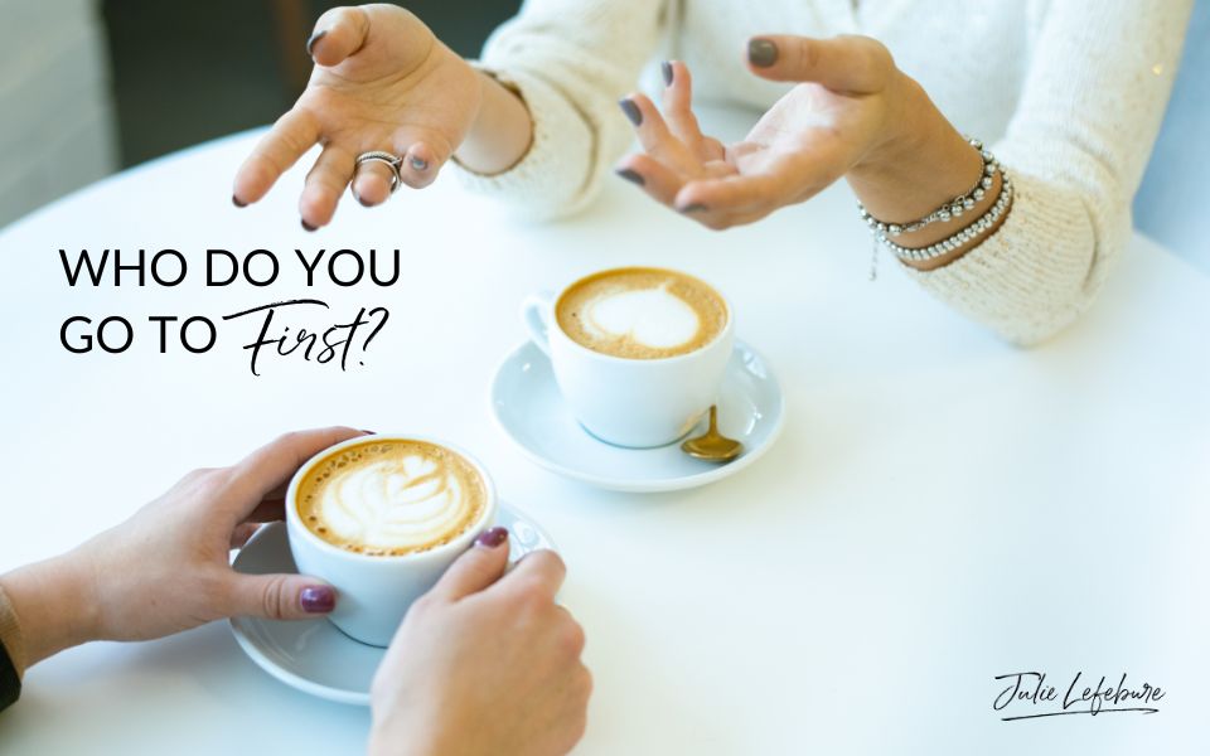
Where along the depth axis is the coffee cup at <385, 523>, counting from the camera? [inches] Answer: 31.7
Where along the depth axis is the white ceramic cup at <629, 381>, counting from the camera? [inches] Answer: 35.5
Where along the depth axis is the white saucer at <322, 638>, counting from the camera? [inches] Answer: 32.0
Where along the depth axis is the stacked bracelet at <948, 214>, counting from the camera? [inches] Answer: 38.7
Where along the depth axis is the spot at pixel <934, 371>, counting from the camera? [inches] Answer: 40.0
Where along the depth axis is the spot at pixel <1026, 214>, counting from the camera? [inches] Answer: 39.5
